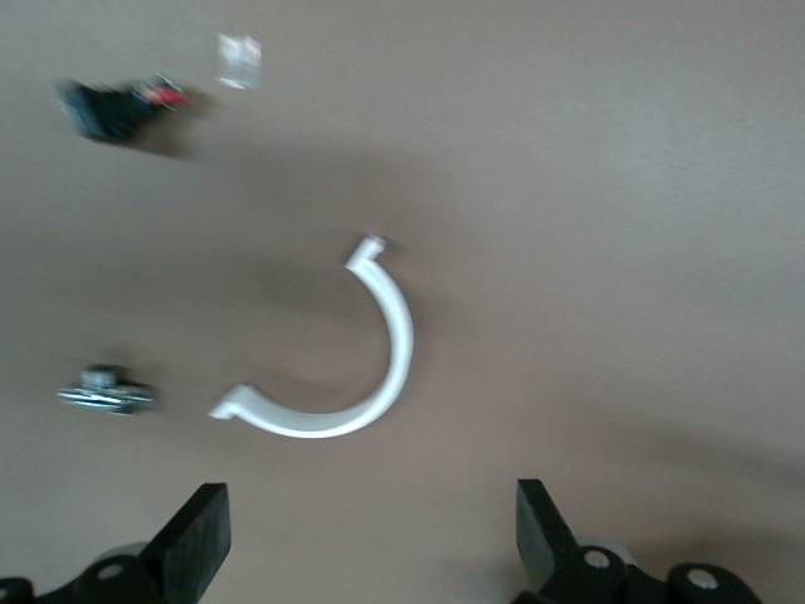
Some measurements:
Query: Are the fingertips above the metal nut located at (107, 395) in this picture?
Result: No
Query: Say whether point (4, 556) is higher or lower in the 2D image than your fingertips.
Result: Lower
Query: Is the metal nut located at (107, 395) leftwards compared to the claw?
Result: Yes
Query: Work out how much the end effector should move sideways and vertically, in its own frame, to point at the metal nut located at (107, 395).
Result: 23.8 cm left and 3.2 cm down
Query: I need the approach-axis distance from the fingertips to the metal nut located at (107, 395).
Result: About 23.4 cm
